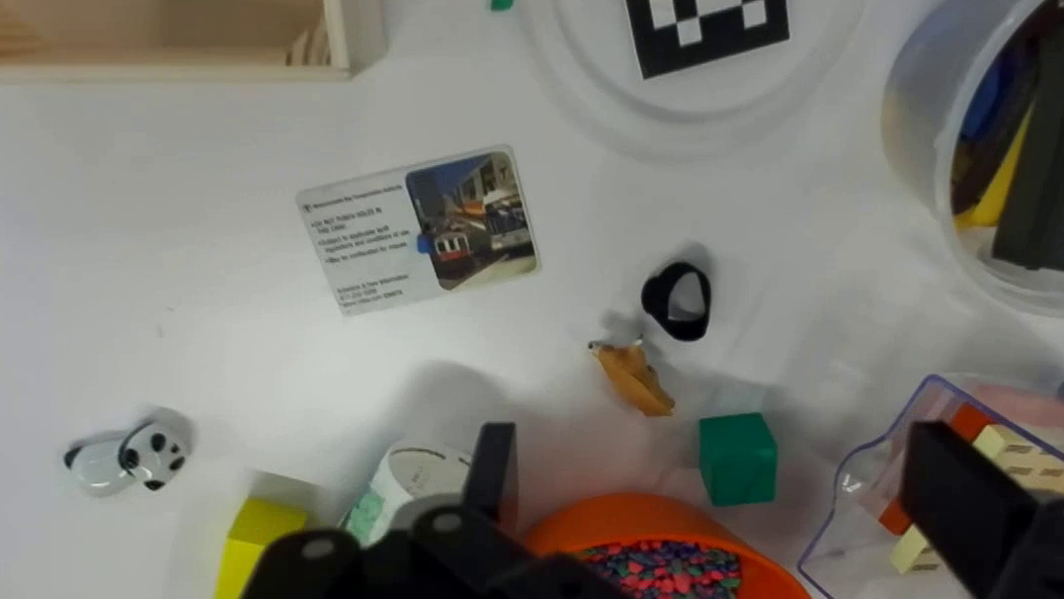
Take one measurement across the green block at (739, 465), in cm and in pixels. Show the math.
Actual size ≈ 4.0 cm
Edge pixels: (734, 415), (743, 503)
Apparent size = √((743 - 734)² + (503 - 415)²) = 88 px
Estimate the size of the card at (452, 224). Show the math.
Actual size ≈ 8.7 cm
Edge pixels: (318, 255), (526, 208)
Apparent size = √((526 - 318)² + (255 - 208)²) = 213 px
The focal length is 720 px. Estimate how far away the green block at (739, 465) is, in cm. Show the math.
Depth = focal length × actual size / apparent size = 720 × 4.0 / 88 = 32.7 cm
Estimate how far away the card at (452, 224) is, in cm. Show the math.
Depth = focal length × actual size / apparent size = 720 × 8.7 / 213 = 29.4 cm
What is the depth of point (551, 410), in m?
0.335
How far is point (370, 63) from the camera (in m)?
0.244
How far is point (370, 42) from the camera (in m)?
0.240
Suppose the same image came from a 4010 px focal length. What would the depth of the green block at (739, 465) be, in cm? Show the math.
Depth = focal length × actual size / apparent size = 4010 × 4.0 / 88 = 182.3 cm
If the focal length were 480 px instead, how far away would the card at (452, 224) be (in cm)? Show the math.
Depth = focal length × actual size / apparent size = 480 × 8.7 / 213 = 19.6 cm
